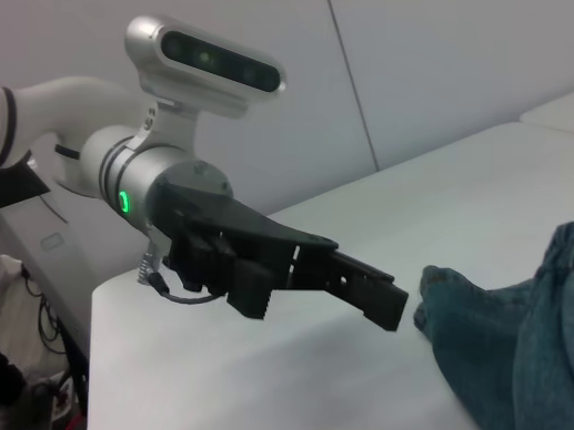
Which is closer: the spot at pixel 471,398, the spot at pixel 559,63?
=> spot at pixel 471,398
The spot at pixel 154,124 is how far from the spot at pixel 293,165 (cm)? Just the number.
=> 43.4
The spot at pixel 293,165 — depth (cm)? Just the number.
=> 89.2
Is the spot at pixel 370,254 less than 30 cm away from where the picture was taken? (Y/N)
=> N
Nearer to camera: the spot at pixel 154,124, or the spot at pixel 252,164?
=> spot at pixel 154,124
What depth does the camera see the spot at pixel 497,96 at (cm)? Just the number.
=> 91.8
For the log: distance between the spot at pixel 471,398 and the spot at pixel 370,254 (cm)? Just the number.
=> 26.5
